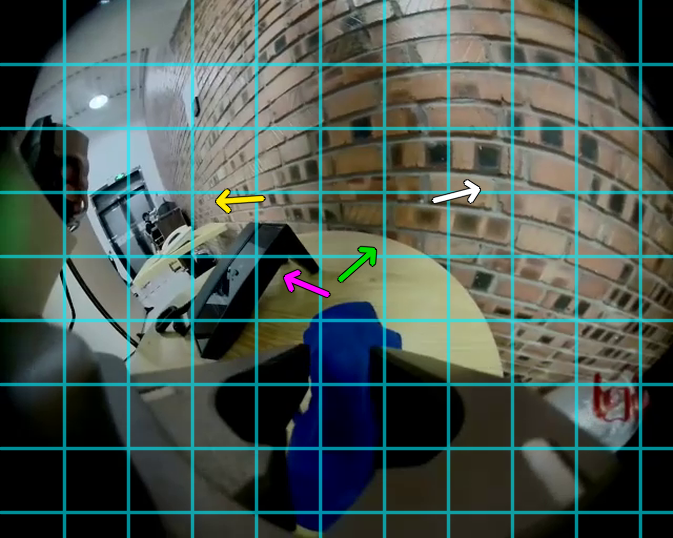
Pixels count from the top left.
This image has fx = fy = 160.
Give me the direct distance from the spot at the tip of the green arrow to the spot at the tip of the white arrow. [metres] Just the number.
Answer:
0.218
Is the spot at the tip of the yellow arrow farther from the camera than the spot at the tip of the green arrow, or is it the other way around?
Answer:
spot at the tip of the yellow arrow
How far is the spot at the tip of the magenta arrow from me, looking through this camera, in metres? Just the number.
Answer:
0.280
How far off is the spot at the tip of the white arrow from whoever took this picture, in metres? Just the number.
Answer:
0.200
